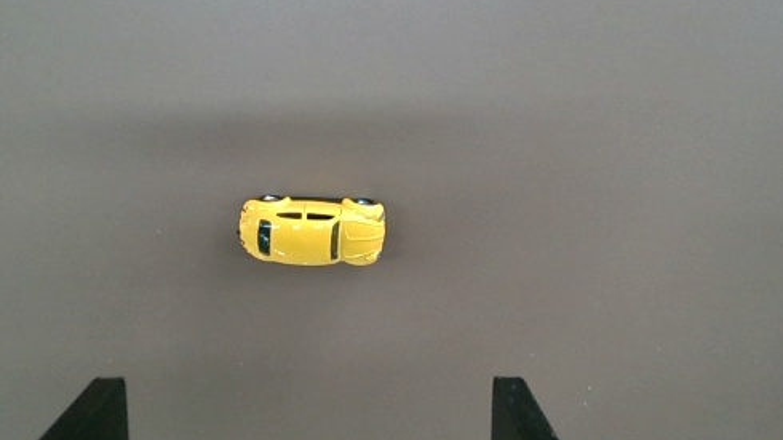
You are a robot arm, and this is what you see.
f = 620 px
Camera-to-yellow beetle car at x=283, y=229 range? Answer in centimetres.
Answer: That's 41.7 centimeters.
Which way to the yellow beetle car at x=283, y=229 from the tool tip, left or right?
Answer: Pretty sure it's left.
